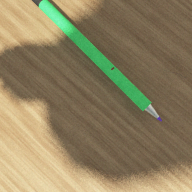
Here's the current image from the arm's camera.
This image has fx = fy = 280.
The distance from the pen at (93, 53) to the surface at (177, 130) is eight centimetres.
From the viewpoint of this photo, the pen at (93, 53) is twenty centimetres away.
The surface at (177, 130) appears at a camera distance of twenty centimetres.
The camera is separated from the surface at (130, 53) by twenty-one centimetres.
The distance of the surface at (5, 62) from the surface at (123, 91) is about nine centimetres.
